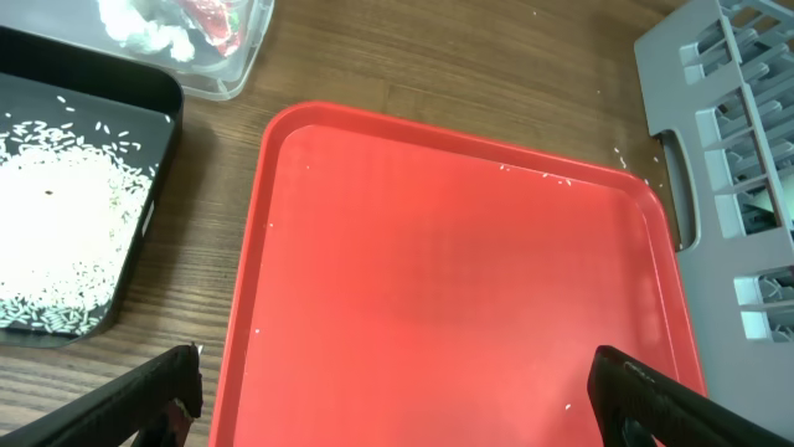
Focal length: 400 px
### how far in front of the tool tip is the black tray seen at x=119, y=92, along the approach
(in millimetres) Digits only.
228

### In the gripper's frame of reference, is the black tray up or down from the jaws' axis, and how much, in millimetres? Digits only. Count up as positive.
32

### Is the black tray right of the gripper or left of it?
left

